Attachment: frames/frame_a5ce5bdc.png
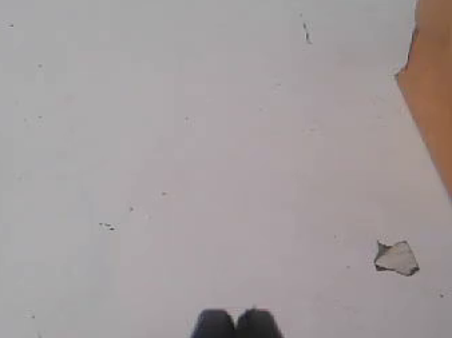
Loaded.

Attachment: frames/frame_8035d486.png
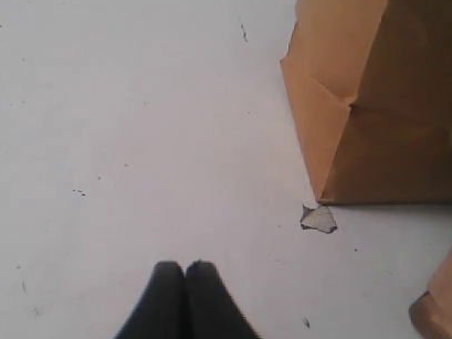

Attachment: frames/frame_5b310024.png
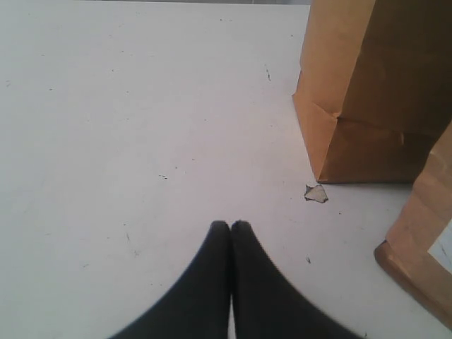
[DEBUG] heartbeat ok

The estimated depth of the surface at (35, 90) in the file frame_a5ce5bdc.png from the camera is 41.2 cm.
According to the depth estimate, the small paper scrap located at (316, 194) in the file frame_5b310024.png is 31.3 cm from the camera.
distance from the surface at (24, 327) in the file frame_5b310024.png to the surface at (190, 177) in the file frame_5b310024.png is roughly 16.4 cm
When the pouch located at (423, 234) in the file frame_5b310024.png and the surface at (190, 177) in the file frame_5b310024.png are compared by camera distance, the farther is the surface at (190, 177) in the file frame_5b310024.png.
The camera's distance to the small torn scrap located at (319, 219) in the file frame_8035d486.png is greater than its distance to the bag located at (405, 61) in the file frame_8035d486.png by 5.7 cm.
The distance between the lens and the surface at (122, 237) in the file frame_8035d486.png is 29.6 cm.
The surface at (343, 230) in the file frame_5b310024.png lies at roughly 28.5 cm from the camera.
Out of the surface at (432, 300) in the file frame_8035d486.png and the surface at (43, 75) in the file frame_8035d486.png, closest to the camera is the surface at (432, 300) in the file frame_8035d486.png.
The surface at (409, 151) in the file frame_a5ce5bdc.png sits 37.3 cm from the camera.
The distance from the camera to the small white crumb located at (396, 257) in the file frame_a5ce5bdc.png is 31.3 cm.
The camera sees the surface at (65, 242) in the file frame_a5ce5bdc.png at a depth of 31.4 cm.
